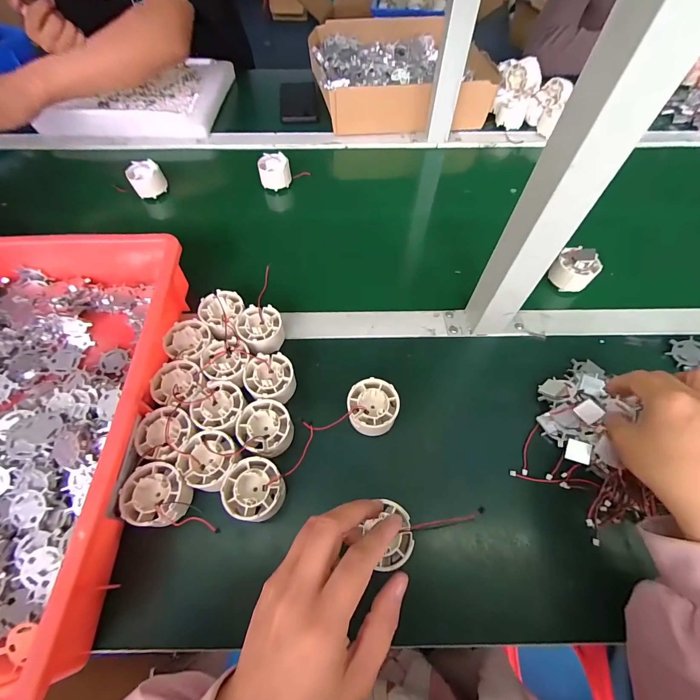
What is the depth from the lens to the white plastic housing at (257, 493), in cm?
31.6
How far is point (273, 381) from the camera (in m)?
0.35
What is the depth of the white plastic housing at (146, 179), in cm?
55.9
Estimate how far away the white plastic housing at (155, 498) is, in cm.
31.4
